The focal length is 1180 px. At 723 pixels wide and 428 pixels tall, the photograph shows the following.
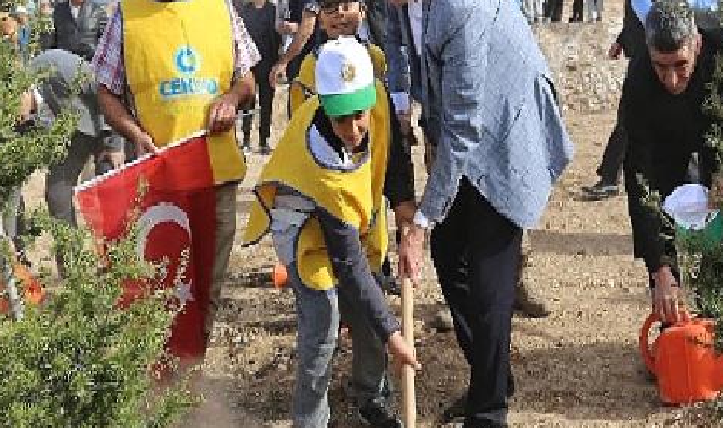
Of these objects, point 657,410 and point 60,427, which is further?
point 657,410

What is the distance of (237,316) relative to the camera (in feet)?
21.8

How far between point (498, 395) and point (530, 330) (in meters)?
1.36

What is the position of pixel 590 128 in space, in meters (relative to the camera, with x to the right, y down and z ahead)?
(2.49, -0.94, 12.80)

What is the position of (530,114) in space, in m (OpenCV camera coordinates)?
(0.64, -0.38, 4.45)

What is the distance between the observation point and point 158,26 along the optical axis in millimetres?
5184

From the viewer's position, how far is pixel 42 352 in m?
3.26

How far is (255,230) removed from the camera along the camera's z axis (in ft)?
14.7

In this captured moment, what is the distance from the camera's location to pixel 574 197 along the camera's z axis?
9.03m

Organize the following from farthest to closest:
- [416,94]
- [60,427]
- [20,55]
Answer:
[416,94]
[20,55]
[60,427]

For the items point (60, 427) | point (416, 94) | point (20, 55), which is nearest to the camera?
point (60, 427)

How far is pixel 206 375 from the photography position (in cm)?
580

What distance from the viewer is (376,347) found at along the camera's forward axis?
4885mm

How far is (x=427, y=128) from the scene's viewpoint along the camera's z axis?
15.2 ft

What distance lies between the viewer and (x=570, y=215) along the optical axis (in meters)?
8.44

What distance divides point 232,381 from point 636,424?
1957 mm

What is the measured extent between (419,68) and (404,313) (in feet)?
3.21

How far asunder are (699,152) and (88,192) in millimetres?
2585

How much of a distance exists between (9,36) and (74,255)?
37.1 inches

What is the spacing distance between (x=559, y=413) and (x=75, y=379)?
2.41 m

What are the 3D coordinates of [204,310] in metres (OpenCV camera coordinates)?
(-0.74, 0.46, 5.63)

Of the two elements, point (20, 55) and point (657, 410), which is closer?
point (20, 55)

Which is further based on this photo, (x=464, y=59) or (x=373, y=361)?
(x=373, y=361)
